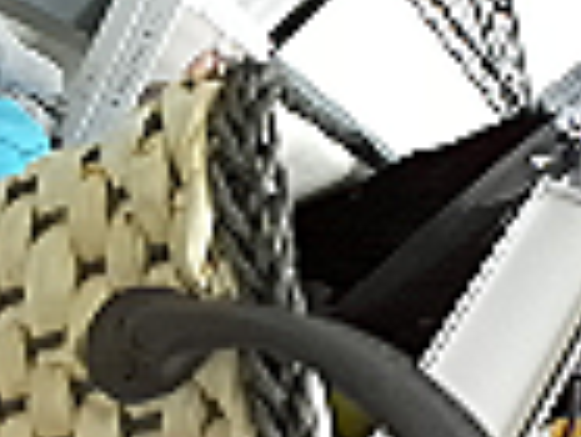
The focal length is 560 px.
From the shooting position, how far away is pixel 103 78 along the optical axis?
59.4 centimetres

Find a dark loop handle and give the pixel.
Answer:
(352,358)

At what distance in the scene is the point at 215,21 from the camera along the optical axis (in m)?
0.57

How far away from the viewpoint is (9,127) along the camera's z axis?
0.46m

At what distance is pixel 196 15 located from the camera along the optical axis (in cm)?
56.2

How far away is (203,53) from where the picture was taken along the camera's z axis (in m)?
0.58

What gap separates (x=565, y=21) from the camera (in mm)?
1287

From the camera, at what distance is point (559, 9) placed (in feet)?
4.04

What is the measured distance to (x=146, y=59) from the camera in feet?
1.85
